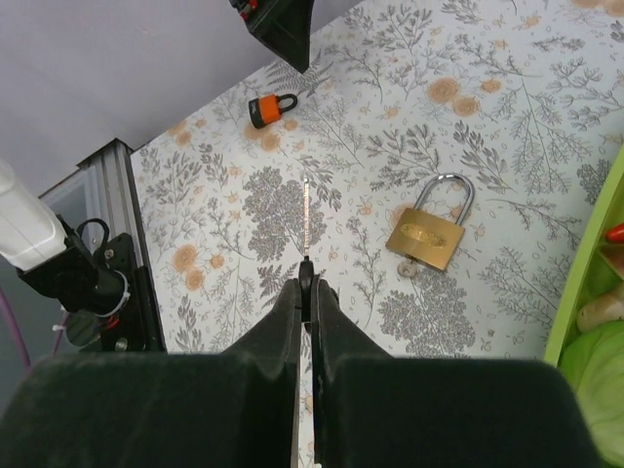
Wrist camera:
The actual distance between the spot at (160, 122) and the spot at (322, 74) is close to 31.8 cm.
The actual distance between the spot at (580, 28) and the spot at (361, 424) is close to 57.8 cm.
The actual distance between the spot at (566, 29) and the spot at (393, 230) is close to 32.0 cm.
The spot at (393, 230) has a depth from the camera of 42.8 cm.
